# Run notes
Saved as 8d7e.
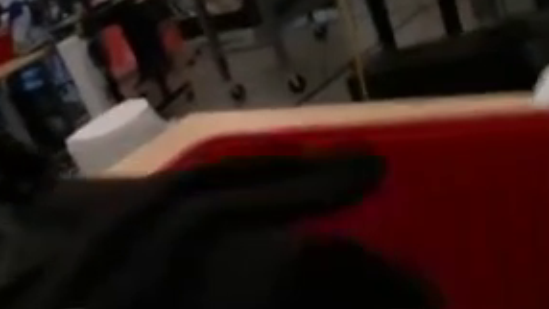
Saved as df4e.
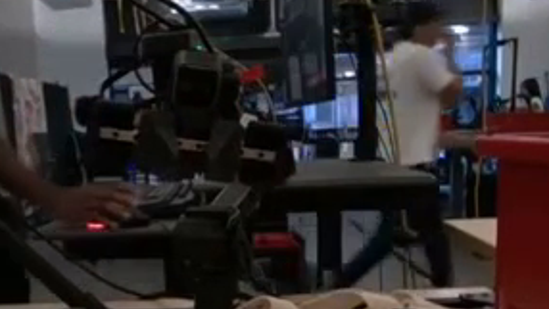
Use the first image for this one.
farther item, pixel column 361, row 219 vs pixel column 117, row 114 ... pixel column 117, row 114
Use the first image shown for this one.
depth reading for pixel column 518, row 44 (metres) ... 2.3
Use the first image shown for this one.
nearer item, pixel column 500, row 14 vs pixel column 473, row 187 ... pixel column 473, row 187
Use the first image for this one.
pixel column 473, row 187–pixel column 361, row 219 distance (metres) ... 0.1
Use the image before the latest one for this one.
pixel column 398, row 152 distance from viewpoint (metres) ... 0.6
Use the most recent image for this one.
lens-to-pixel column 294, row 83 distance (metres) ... 1.4
